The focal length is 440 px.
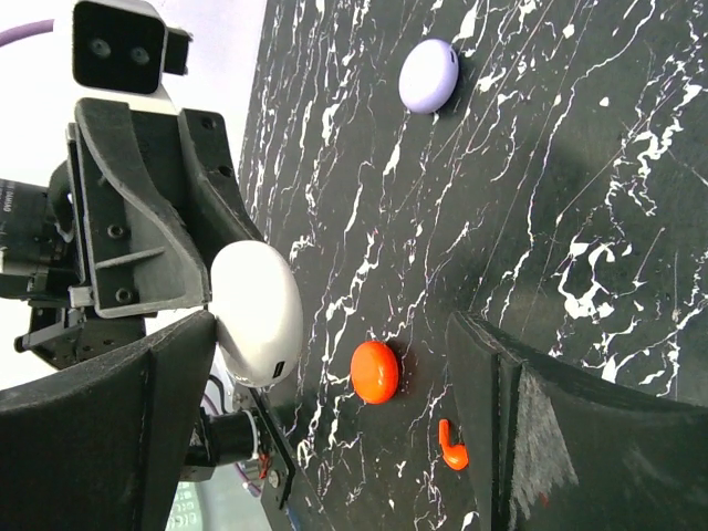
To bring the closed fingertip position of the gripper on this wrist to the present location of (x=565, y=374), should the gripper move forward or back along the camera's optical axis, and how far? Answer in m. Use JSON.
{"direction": "back", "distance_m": 0.061}

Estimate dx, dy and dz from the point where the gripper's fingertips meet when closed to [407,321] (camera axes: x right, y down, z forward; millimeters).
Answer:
(49, 23, 187)

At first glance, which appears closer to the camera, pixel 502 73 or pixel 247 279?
pixel 247 279

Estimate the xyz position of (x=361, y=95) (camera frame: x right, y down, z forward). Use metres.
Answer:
(0.006, -0.160, 0.400)

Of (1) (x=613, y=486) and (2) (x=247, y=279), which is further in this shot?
(2) (x=247, y=279)

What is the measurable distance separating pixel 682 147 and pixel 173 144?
0.792 feet

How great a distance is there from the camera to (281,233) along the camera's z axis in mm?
541

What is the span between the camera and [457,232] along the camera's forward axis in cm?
29.6

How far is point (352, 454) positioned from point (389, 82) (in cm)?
32.8

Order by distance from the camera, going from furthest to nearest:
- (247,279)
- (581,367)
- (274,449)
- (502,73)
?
(274,449) → (502,73) → (581,367) → (247,279)

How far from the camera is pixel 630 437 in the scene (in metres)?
0.055

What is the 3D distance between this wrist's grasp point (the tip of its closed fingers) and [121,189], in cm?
10.5

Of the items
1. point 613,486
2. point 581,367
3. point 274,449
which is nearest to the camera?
point 613,486

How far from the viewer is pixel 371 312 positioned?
0.377m

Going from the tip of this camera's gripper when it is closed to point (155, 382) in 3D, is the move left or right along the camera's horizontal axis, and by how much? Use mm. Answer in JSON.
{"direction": "left", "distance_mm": 38}

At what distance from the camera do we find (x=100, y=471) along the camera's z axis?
0.253 feet

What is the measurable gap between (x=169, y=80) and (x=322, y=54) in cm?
27.9

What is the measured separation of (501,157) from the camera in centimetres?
26.7

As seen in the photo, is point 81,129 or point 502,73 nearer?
point 81,129

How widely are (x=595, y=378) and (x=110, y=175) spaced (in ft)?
0.614

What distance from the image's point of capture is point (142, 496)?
0.093m

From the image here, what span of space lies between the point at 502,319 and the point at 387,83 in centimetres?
22.2

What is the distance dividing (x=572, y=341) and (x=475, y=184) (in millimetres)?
115

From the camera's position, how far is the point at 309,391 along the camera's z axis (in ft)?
1.538

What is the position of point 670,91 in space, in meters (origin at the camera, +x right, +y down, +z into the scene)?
(0.141, -0.079, 0.192)

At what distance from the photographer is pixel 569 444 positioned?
69 mm

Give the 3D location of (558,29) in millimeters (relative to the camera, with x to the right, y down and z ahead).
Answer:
(112, -133, 237)
